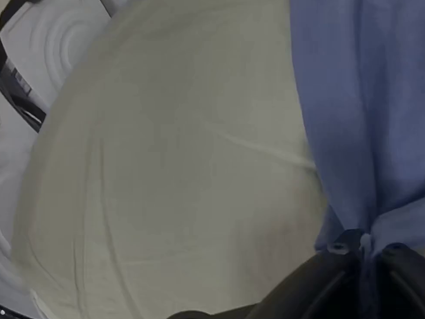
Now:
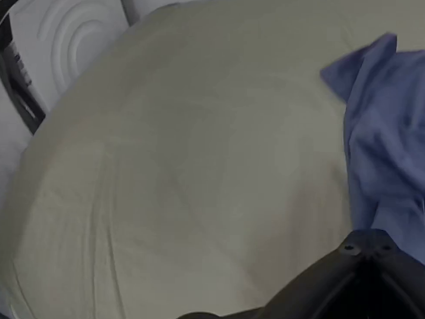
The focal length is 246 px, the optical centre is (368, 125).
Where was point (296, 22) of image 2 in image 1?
out of view
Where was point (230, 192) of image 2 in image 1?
[193, 64]
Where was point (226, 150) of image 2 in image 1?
[192, 42]
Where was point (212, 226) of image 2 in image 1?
[176, 90]
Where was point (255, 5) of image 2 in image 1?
out of view
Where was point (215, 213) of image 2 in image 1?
[179, 81]
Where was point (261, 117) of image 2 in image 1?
[221, 15]
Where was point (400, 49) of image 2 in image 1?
out of view
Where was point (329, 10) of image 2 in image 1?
out of view
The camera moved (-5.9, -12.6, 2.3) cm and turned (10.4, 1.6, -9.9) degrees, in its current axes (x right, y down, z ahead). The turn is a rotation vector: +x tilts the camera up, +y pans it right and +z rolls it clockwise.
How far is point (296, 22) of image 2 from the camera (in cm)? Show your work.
In image 1: out of view, so can't triangulate
Depth ≈ 50.1 cm
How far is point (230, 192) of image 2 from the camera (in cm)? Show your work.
In image 1: (193, 64)
Lens distortion: too large to triangulate
Depth ≈ 21.1 cm
